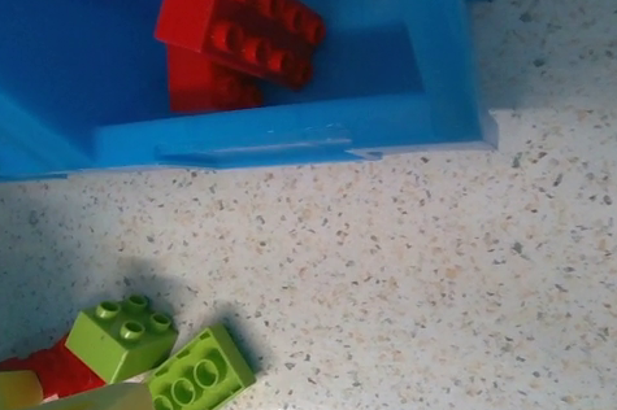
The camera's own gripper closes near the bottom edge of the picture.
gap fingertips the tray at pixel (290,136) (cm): 9.3
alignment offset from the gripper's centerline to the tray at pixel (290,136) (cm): 3.0 to the left / 2.6 up
